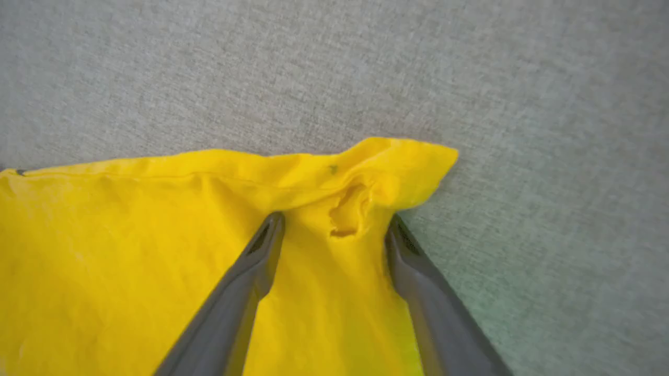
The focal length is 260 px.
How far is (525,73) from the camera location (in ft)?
0.273

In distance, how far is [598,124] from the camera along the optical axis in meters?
0.079

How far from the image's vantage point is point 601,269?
3.25 inches

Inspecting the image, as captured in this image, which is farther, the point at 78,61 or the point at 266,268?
the point at 78,61

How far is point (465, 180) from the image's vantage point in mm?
90

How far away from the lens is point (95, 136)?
5.17 inches

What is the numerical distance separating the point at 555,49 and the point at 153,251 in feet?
0.601

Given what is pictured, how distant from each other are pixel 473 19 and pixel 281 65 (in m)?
0.071

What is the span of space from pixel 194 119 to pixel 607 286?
0.170 m

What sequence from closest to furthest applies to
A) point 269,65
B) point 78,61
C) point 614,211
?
point 614,211 < point 269,65 < point 78,61

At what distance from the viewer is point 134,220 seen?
0.126 meters

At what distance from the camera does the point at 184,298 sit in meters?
0.119

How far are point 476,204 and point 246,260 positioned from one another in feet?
0.262

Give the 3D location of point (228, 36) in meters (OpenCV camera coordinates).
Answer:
(-0.045, -0.073, 0.108)

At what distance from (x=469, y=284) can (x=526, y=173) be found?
0.141 feet

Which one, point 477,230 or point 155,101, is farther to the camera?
point 155,101

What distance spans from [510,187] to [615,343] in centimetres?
6.6

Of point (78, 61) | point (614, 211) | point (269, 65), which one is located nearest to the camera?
point (614, 211)

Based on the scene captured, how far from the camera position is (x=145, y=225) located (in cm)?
12.5

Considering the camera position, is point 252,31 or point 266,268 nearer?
point 266,268

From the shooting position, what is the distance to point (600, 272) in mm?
83

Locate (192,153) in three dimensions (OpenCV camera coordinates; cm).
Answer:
(-6.4, -2.4, 11.4)

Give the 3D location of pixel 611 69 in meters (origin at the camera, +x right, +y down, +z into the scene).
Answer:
(0.088, -0.045, 0.077)
